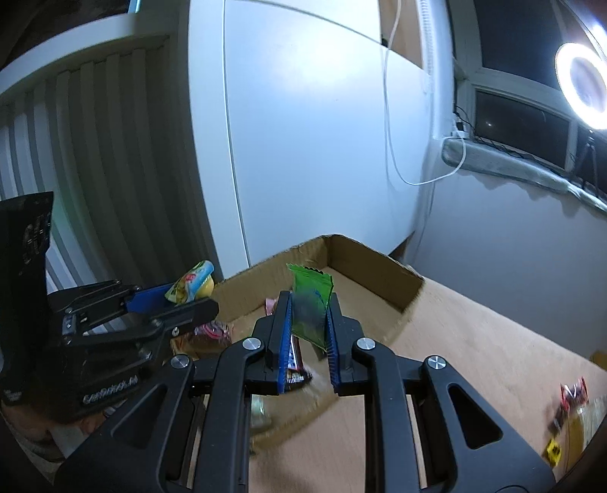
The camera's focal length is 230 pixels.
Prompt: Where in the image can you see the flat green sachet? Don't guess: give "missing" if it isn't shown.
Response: (310,300)

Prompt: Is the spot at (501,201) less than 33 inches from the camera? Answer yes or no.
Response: Yes

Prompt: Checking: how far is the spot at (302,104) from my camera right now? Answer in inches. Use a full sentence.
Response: The spot at (302,104) appears at a camera distance of 10.0 inches.

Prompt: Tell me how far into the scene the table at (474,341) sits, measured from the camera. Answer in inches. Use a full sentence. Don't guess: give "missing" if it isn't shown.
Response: The distance from the camera to the table at (474,341) is 8.7 inches.

